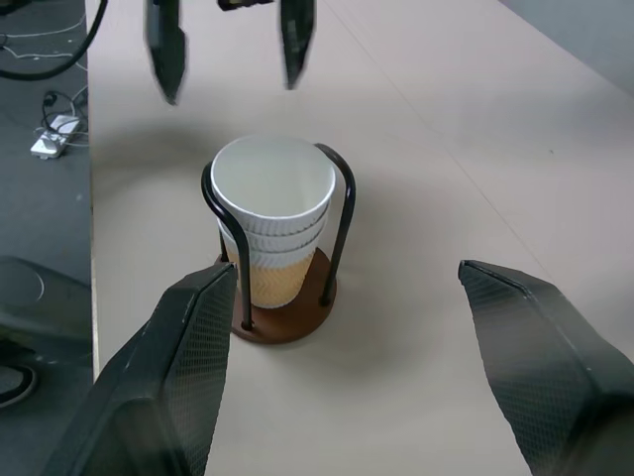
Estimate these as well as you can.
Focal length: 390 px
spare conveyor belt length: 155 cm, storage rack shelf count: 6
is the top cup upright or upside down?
The top cup is upright, with its open end facing up.
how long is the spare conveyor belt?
The spare conveyor belt is 155 cm long.
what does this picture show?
A stack of paper cups sits in a holder with a brown round base and black wire loops on a pale table, with dark gripper fingers in view.
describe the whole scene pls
A wrist or gripper camera looks down at a pale tabletop where nested paper cups stand in a holder with black wire loops and a round brown base. Dark gripper fingers come in from the lower left and right, and two more dark pointed shapes show at the top. Off the table's left edge there's a dark floor with cables and a white power strip.
Quick one: depth of the paper cups seen at (272, 213)?
0.217 metres
I need to know if point (294, 374) is closer than 0.2 metres to the camera. Return a boolean.
False
